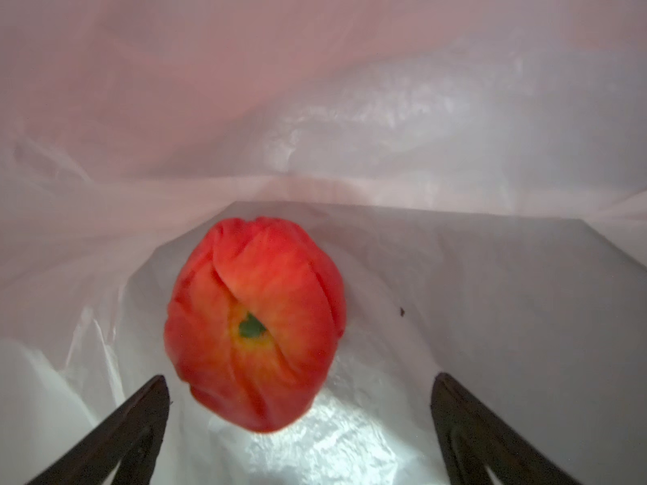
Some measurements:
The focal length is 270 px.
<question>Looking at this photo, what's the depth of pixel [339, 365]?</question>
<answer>Close to 0.138 metres.</answer>
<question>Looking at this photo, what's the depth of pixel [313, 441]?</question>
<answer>Close to 0.137 metres.</answer>
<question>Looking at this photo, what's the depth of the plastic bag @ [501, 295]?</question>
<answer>Close to 0.127 metres.</answer>
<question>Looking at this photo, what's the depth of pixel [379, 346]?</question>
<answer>Close to 0.135 metres.</answer>
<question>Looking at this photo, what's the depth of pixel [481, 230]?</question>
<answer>Close to 0.131 metres.</answer>
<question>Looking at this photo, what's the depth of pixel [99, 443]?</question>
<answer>Close to 0.061 metres.</answer>
